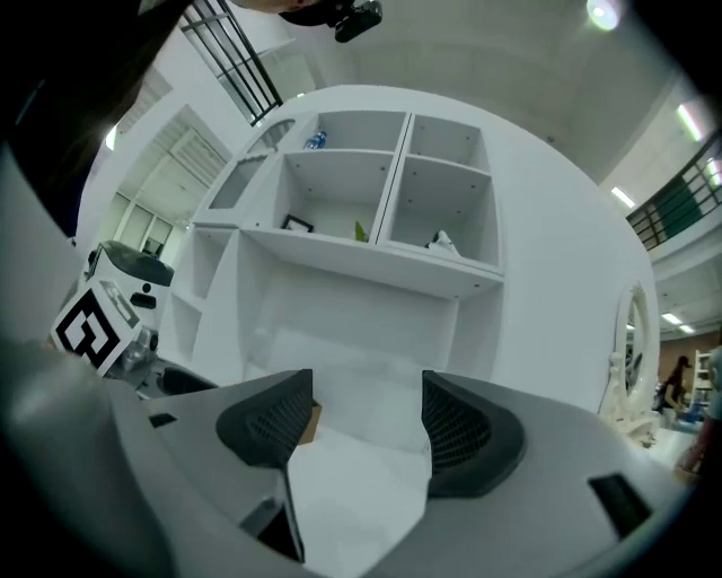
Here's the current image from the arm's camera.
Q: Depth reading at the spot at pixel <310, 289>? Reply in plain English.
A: I'd say 61.7 centimeters.
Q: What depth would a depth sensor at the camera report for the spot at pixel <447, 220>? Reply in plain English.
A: It's 59.9 centimeters away.
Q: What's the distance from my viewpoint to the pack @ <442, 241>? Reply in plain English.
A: Somewhere near 34.5 centimeters.
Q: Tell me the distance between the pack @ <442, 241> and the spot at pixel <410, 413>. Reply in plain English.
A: They're about 49.6 centimeters apart.
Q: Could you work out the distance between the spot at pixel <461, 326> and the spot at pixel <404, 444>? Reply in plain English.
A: That's roughly 41.0 centimeters.
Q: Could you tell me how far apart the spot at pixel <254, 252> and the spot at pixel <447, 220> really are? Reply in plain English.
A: Around 70.7 centimeters.
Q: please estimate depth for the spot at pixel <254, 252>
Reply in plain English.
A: Close to 49.7 centimeters.
